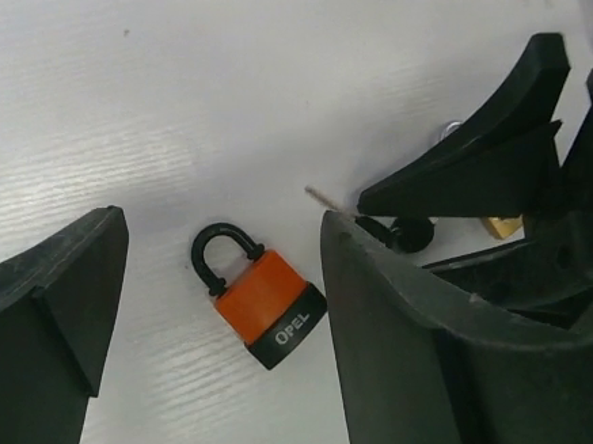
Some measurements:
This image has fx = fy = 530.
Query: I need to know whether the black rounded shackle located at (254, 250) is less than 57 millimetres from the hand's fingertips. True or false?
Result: false
